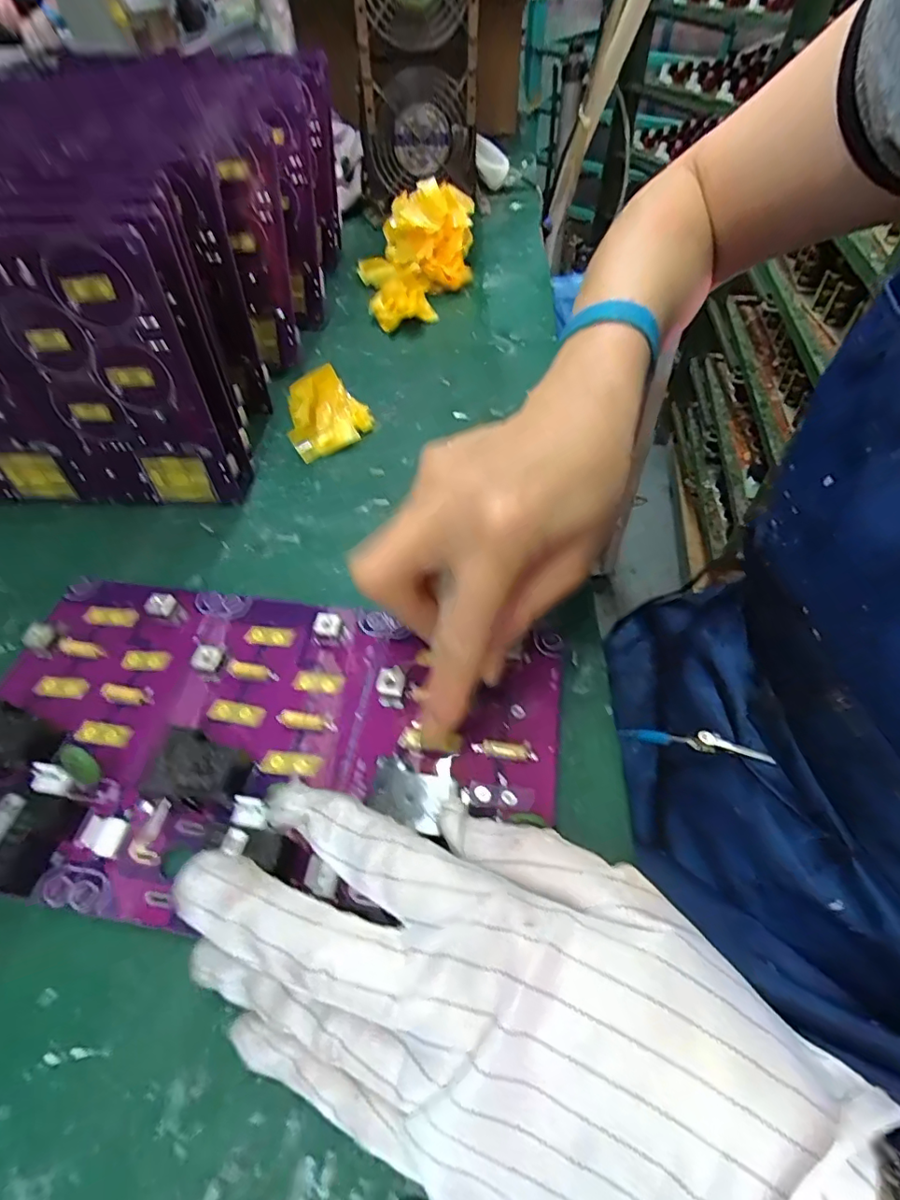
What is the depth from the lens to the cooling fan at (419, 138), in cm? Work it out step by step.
Edge pixels: (412, 66), (412, 187)
Actual size parallel to the image plane ≈ 12.8 cm
Size in the image = 187 - 66 = 121 px
Focal length ≈ 520 px
Distance = focal length · actual size / size in the image = 520 · 12.8 / 121 = 55.0 cm
